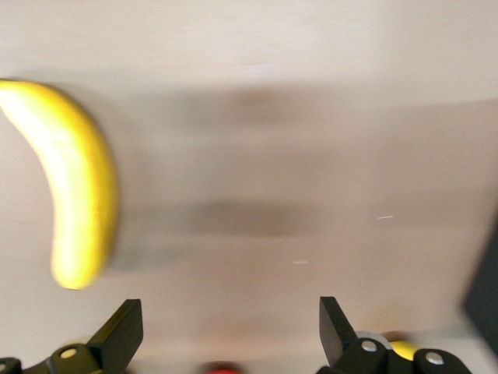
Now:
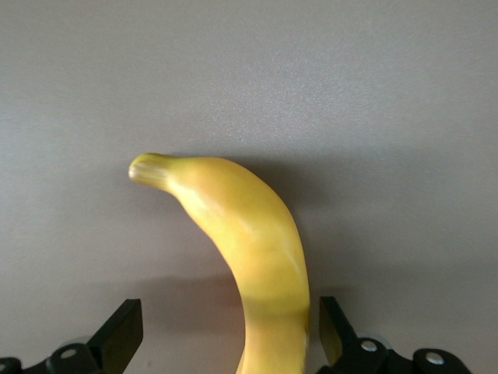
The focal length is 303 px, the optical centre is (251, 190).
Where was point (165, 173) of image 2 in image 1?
out of view
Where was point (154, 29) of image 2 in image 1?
out of view
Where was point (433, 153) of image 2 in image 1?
[179, 84]
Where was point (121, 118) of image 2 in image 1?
out of view
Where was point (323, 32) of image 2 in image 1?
out of view
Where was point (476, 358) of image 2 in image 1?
[220, 216]
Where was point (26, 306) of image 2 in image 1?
out of view
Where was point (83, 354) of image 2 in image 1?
on the gripper
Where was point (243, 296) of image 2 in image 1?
[49, 169]
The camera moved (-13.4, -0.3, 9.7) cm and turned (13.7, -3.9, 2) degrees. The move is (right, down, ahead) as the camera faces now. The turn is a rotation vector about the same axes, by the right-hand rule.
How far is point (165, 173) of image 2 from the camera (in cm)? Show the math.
In image 1: out of view, so can't triangulate
Estimated depth ~ 14.7 cm
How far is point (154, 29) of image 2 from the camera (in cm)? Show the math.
In image 1: out of view, so can't triangulate
Estimated depth ~ 15.5 cm
